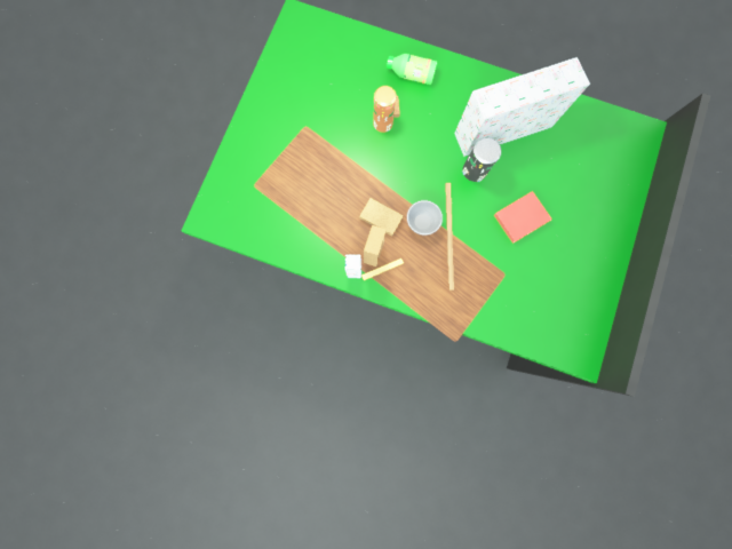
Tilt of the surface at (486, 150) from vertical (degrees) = 90 deg
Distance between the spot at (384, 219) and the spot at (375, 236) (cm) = 15.2 centimeters
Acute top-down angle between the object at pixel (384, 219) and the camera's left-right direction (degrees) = 30 deg
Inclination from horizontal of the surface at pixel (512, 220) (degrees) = 0 deg
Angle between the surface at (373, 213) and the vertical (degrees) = 90 deg
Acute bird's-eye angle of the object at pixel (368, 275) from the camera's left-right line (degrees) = 23 deg
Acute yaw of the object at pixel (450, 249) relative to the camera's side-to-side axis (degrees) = 90 deg
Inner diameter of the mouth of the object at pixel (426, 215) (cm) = 8.4 centimeters
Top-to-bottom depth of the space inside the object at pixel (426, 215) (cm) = 3.8 centimeters
